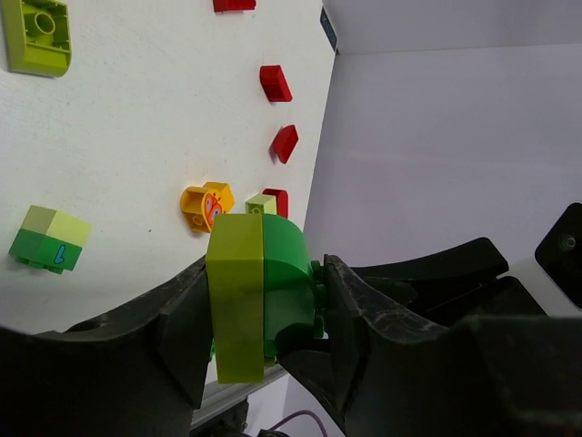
Question: Does moving the gripper forward 12 cm result in the fingertips stopping short of the small green brick at [261, 204]?
[A] No
[B] Yes
Answer: [B]

Question: Relative to the small green brick at [261, 204], is the gripper positioned on the left or the right in this image?
[A] right
[B] left
Answer: [A]

Question: Would the lime brick at [235, 259] need to be moved right to sit directly in line with the unmoving gripper?
[A] No
[B] Yes
Answer: [B]

Question: Relative to where the small green brick at [261, 204] is, is the lime brick at [235, 259] farther from the lens or closer to it?
[A] closer
[B] farther
Answer: [A]

